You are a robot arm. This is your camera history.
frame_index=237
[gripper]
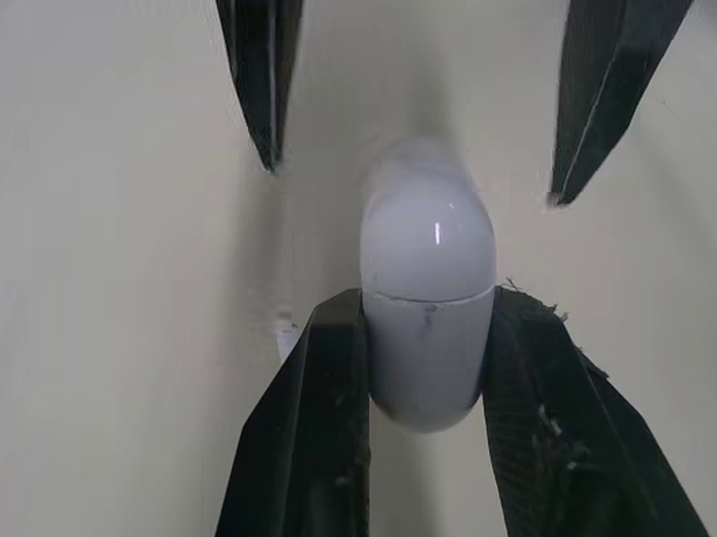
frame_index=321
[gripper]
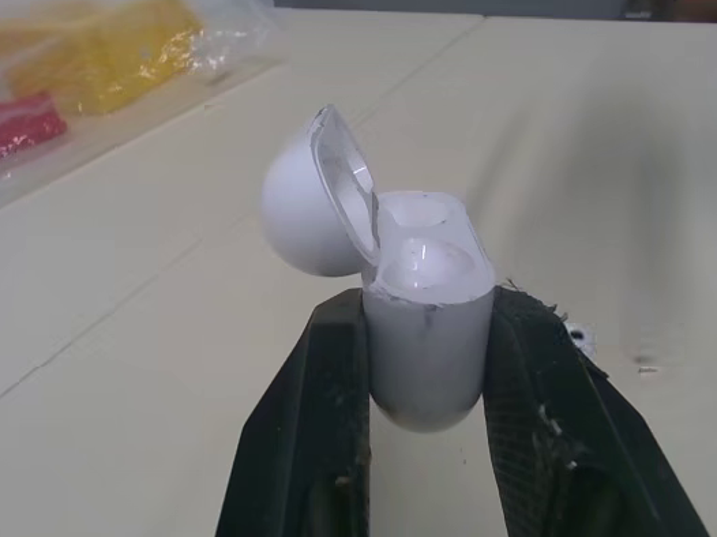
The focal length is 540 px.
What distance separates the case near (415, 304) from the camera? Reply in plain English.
It's about 74 mm away.
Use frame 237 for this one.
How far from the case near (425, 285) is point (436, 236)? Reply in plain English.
7 mm
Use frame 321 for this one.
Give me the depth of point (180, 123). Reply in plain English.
430 mm.
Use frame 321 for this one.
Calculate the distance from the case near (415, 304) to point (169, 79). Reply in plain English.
The distance is about 483 mm.
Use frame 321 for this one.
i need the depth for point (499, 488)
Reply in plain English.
Somewhere near 77 mm.
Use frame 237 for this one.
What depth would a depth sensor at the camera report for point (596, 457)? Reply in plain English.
That's 58 mm.
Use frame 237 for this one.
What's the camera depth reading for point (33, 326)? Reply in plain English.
Close to 179 mm.
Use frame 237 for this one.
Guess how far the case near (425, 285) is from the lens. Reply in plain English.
It's about 72 mm away.
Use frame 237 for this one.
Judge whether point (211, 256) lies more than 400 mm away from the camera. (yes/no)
no
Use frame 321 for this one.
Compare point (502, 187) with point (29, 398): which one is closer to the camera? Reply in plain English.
I'd say point (29, 398).
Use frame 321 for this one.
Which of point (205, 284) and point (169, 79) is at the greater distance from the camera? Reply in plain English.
Point (169, 79) is the farther one.
